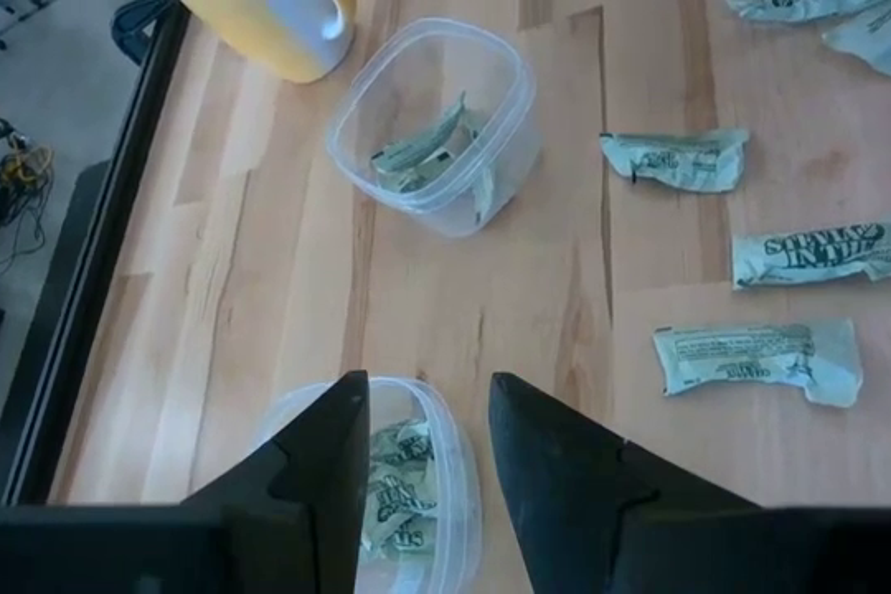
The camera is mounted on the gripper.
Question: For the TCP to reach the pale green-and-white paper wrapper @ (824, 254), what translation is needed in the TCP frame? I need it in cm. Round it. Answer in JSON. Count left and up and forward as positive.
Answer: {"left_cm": -14, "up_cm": 1, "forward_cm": 7}

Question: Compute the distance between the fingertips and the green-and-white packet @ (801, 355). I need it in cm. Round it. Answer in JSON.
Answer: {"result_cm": 14}

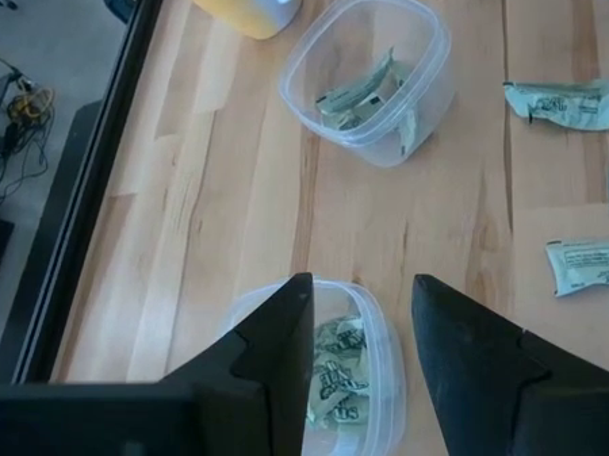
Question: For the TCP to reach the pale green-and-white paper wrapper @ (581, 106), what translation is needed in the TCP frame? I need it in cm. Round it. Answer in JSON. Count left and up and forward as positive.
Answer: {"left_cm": -11, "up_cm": 3, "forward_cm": 12}

